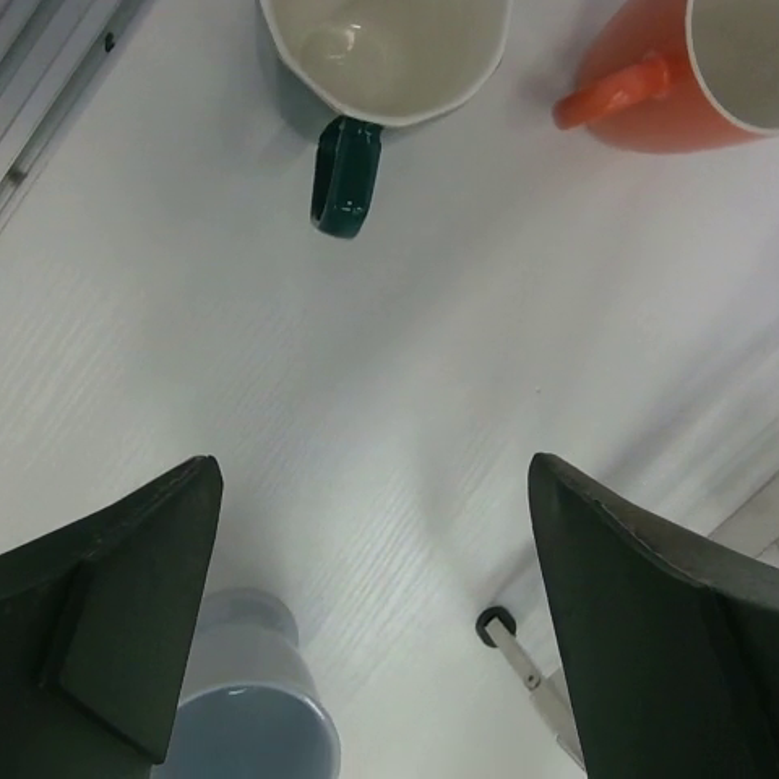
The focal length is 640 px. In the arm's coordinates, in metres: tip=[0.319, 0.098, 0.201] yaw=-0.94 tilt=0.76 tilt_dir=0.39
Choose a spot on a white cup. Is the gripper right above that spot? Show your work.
White cup: pixel (253, 721)
Spot straight below the gripper: (298, 381)
Error right in the image: about -0.029 m
Error up in the image: about -0.128 m
Image right, in the arm's axes = (cos(yaw), sin(yaw)) = (cos(-0.94), sin(-0.94)) = (0.590, -0.808)
Image up, in the arm's axes = (-sin(yaw), cos(yaw)) = (0.808, 0.590)
Move = error right * image right + error up * image up = -0.029 * (0.590, -0.808) + (-0.128) * (0.808, 0.590) = (-0.121, -0.052) m
Goal = tip + move = (0.319, 0.098) + (-0.121, -0.052) = (0.198, 0.046) m
Length of the move = sqrt((-0.121)^2 + (-0.052)^2) = 0.132 m
Lined up (within 0.02 m)? 0.132 >= 0.02, so no
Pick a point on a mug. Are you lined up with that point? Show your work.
Mug: pixel (679, 73)
Spot straight below the gripper: (298, 381)
Error right in the image: about 0.139 m
Error up in the image: about 0.125 m
Image right, in the arm's axes = (cos(yaw), sin(yaw)) = (cos(-0.94), sin(-0.94)) = (0.590, -0.808)
Image up, in the arm's axes = (-sin(yaw), cos(yaw)) = (0.808, 0.590)
Move = error right * image right + error up * image up = 0.139 * (0.590, -0.808) + 0.125 * (0.808, 0.590) = (0.183, -0.039) m
Goal = tip + move = (0.319, 0.098) + (0.183, -0.039) = (0.502, 0.059) m
Length of the move = sqrt(0.183^2 + (-0.039)^2) = 0.187 m
Lined up (within 0.02 m)? 0.187 >= 0.02, so no
